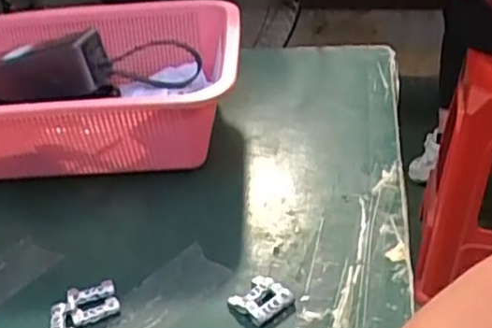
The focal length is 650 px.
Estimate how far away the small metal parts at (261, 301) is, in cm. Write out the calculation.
Edges: (242, 315), (281, 284)
Physical size: about 3.1 cm
Size in pixels = sqrt((281 - 242)^2 + (315 - 284)^2) = 50 px
Distance from the camera = focal length * physical size / size in pixels = 650 * 3.1 / 50 = 40.3 cm
